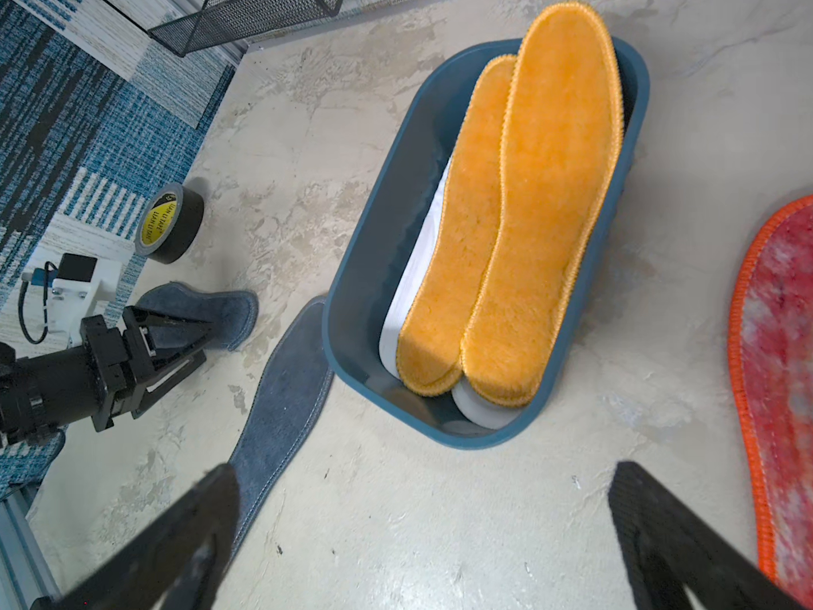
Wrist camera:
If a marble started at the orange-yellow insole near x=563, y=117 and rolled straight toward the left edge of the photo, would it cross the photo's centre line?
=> yes
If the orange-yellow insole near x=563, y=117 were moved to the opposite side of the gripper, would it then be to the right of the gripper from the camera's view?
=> no
